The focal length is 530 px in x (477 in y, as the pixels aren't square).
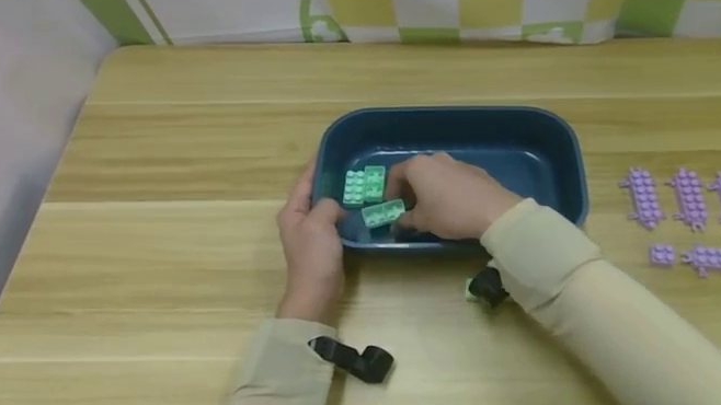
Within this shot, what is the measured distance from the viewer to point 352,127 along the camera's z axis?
513 mm

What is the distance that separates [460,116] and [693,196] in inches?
9.66

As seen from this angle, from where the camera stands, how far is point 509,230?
0.369m

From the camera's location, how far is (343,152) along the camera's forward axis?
0.523m

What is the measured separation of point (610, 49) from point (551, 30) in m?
0.082

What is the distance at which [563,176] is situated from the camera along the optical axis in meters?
0.487

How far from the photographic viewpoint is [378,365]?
17.50 inches

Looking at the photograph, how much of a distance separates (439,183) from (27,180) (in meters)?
0.445

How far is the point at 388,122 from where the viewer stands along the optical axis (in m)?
0.516

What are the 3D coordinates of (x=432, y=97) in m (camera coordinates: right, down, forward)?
(0.082, -0.134, 0.599)

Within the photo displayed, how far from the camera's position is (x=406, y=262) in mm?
511

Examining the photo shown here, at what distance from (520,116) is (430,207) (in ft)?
0.491

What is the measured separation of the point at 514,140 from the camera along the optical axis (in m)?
0.506

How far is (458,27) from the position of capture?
598 millimetres

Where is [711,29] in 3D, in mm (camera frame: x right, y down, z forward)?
(427, -235, 584)

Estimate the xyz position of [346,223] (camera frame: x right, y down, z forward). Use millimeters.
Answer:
(-12, 22, 523)
